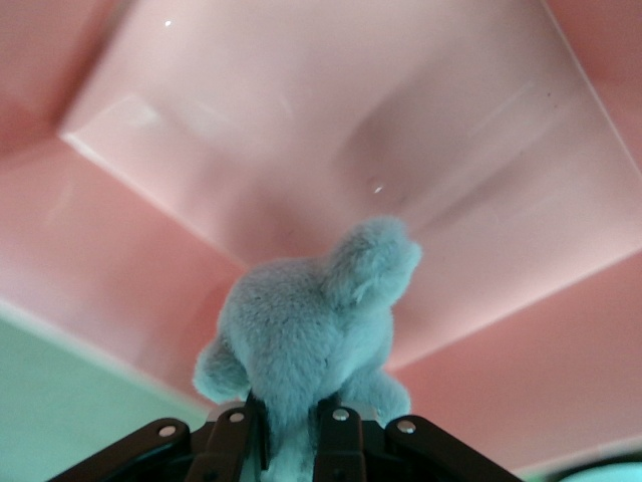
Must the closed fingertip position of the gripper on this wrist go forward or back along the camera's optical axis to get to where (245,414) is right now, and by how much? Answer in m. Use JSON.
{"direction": "back", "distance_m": 0.045}

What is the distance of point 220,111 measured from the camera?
20.8cm

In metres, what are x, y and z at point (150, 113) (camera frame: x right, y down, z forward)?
(-0.094, -0.070, 0.210)

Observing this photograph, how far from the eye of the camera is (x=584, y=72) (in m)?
0.181

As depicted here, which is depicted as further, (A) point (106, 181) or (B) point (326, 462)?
(A) point (106, 181)

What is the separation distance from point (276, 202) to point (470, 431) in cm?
20.4

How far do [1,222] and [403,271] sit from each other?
18.2 centimetres

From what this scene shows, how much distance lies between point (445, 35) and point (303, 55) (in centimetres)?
6.8

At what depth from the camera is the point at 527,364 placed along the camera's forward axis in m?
0.264

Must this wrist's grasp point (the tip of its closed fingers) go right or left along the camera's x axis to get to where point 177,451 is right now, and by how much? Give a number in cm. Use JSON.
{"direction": "left", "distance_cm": 2.9}

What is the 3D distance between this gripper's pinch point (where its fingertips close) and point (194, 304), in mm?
97

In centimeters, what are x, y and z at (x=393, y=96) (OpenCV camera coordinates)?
(3.6, -7.5, 19.8)

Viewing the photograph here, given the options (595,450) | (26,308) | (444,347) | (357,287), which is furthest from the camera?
(444,347)

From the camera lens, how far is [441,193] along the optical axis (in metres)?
0.232

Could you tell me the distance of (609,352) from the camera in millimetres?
233

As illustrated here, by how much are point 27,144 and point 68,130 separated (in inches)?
0.96

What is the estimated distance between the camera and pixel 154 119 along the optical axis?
0.212 m

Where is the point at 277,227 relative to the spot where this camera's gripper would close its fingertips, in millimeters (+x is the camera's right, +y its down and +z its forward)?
(-19, -70, 91)

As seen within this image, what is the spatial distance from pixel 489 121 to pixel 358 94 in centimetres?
7.0

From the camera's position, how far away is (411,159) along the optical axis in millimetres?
220

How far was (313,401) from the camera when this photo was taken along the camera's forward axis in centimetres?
13.2

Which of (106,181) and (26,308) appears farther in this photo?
(106,181)

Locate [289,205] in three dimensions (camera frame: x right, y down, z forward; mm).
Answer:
(-21, -23, 244)

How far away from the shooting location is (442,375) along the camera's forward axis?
308 mm

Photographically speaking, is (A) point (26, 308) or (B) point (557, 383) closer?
(A) point (26, 308)

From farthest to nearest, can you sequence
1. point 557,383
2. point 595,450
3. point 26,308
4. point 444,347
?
point 444,347 > point 557,383 > point 595,450 > point 26,308

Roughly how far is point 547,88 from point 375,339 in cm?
15.2
